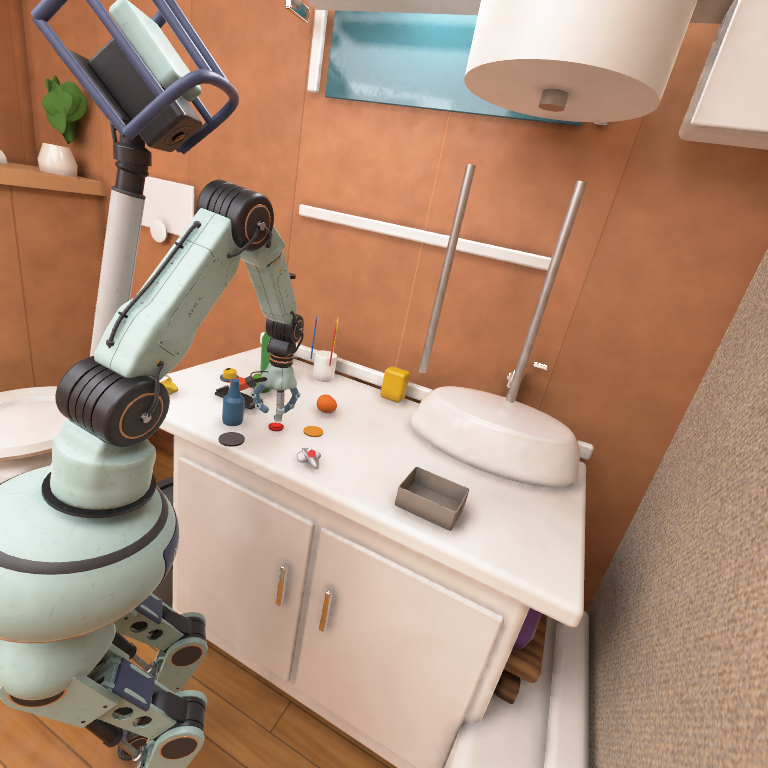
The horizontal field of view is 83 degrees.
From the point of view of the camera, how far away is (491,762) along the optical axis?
3.165 feet

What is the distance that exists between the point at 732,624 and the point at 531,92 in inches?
44.62

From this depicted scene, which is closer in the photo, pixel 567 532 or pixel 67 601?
pixel 67 601

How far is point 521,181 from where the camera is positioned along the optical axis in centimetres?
133.3

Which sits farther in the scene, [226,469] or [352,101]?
[352,101]

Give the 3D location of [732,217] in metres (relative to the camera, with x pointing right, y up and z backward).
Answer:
(0.927, 0.443, -1.149)

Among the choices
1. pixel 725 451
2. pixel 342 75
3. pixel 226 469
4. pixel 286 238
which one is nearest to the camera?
pixel 725 451

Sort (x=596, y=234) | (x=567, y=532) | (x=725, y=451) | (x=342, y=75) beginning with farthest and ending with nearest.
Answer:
1. (x=342, y=75)
2. (x=596, y=234)
3. (x=567, y=532)
4. (x=725, y=451)

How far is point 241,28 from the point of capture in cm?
157.8

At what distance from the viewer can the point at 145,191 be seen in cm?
195.9

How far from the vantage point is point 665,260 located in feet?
4.051

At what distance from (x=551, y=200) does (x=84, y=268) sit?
2.159m

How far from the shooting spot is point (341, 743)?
127.6 cm

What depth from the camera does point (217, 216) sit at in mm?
722

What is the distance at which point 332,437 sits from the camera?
1214 millimetres

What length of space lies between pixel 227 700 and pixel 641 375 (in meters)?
1.621

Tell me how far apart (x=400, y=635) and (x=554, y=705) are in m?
0.426

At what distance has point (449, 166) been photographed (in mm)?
1408

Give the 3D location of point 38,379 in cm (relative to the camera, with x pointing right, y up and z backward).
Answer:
(-169.0, 2.2, -211.3)

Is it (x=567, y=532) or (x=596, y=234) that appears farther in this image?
(x=596, y=234)

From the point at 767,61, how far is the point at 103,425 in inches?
55.89

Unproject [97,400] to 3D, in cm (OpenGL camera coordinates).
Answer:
(-42.4, -2.4, -63.9)

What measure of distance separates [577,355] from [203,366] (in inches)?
49.44
